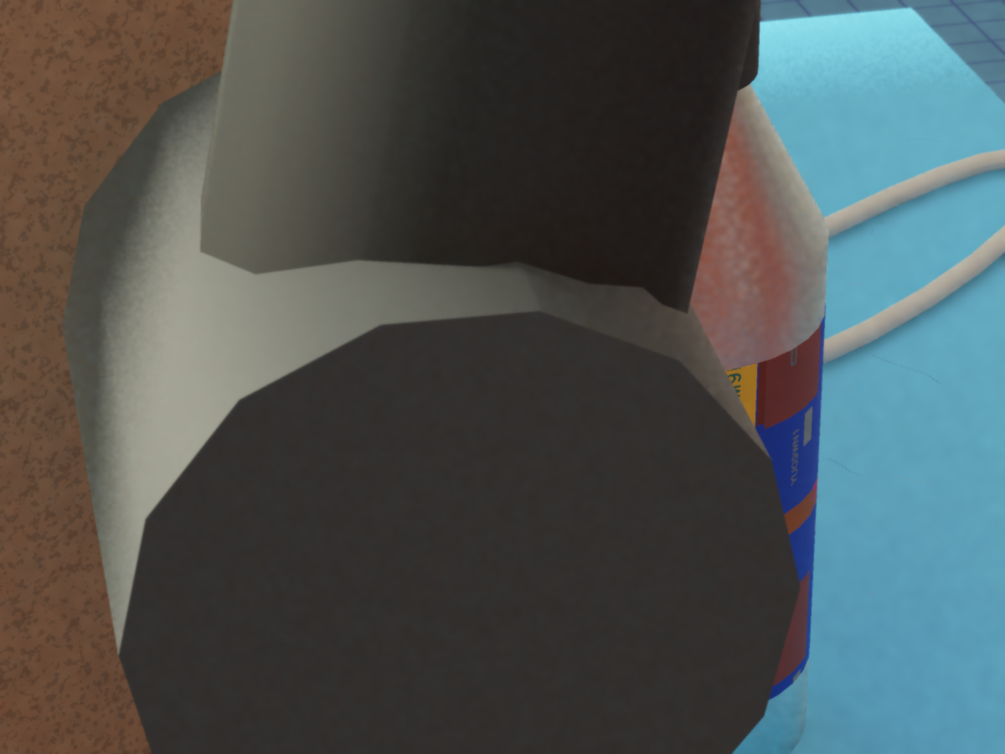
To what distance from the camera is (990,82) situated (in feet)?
8.64

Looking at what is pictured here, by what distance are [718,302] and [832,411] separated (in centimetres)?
17.8

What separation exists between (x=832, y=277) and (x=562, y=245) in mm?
465

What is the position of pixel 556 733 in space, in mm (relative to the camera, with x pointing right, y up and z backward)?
(6, -38, -391)

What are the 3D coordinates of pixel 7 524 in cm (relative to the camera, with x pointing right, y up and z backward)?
(-6.4, -1.9, -47.5)

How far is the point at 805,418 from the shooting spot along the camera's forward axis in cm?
63.1

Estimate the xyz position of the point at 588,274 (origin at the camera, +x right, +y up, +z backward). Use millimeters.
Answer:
(9, 11, -381)

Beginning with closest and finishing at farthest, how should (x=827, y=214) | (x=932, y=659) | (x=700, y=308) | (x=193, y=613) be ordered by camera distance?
(x=193, y=613) < (x=700, y=308) < (x=932, y=659) < (x=827, y=214)

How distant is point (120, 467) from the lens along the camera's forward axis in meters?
0.39

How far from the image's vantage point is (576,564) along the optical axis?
382 millimetres

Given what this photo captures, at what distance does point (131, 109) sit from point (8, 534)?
58 mm

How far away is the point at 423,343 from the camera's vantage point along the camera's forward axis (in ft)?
1.20

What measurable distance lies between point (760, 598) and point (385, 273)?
53 mm

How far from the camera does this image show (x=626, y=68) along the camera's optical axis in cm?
37.1

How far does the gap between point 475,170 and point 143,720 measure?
6.6 cm

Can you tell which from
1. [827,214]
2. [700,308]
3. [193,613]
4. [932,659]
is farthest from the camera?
[827,214]

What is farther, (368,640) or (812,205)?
(812,205)

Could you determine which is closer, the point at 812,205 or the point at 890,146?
the point at 812,205

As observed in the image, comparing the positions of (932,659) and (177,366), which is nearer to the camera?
(177,366)

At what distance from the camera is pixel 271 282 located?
1.258 ft

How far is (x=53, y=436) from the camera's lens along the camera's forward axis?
474mm

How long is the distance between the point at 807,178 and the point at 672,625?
1.672ft

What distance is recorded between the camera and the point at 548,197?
1.232 ft
